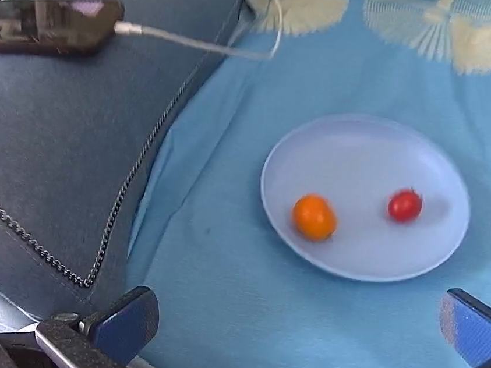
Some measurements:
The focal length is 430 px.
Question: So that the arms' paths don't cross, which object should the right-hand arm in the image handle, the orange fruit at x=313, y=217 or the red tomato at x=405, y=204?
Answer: The red tomato.

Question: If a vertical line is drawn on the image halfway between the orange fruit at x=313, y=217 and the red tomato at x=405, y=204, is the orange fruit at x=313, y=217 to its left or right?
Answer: Left.

